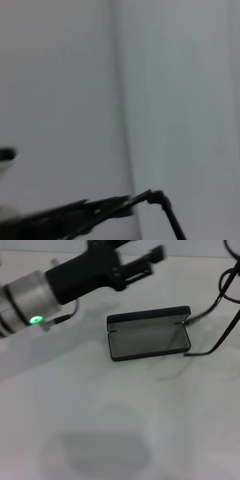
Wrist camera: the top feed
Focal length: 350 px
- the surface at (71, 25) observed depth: 82.4 centimetres
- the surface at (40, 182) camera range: 77.4 centimetres
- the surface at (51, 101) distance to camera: 79.5 centimetres
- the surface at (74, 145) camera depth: 81.6 centimetres
